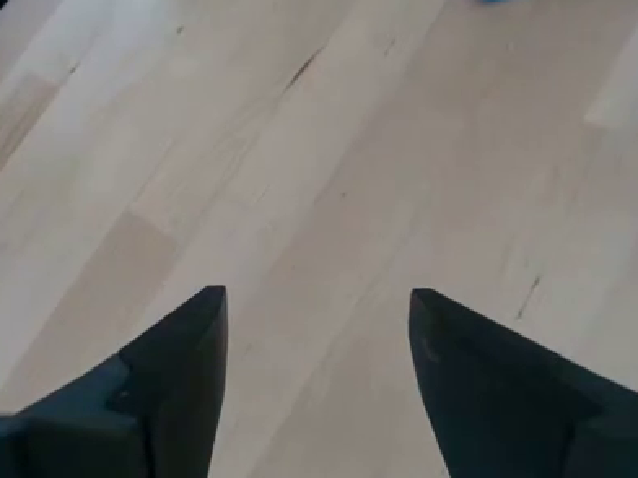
depth of point x=353, y=103
A: 0.186 m B: 0.117 m C: 0.296 m
C: 0.296 m
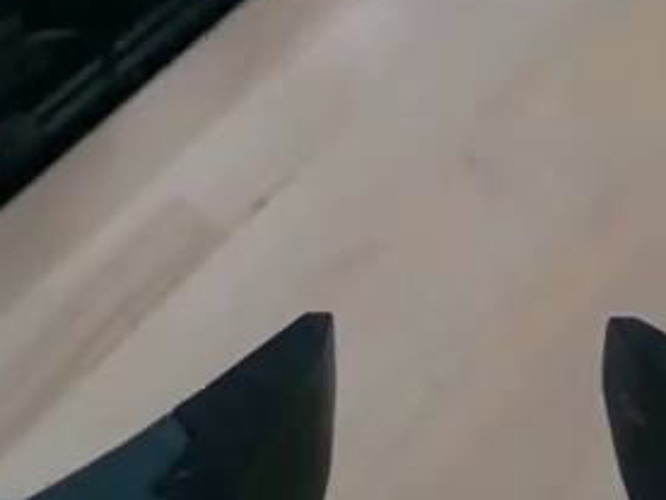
depth of point x=411, y=426
A: 0.217 m B: 0.331 m C: 0.142 m
A: 0.217 m
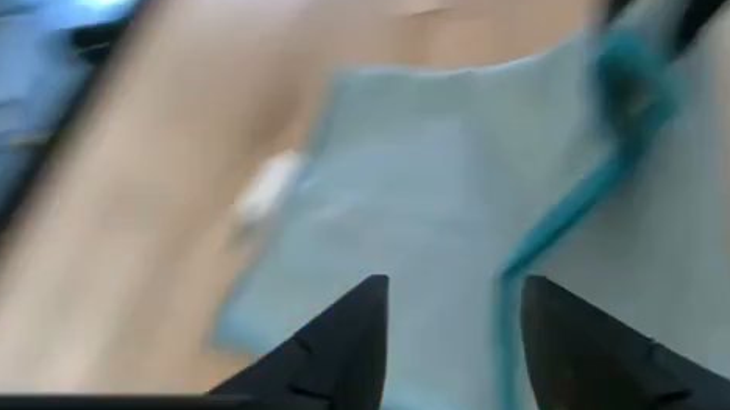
depth of point x=350, y=75
A: 0.646 m B: 0.371 m
B: 0.371 m
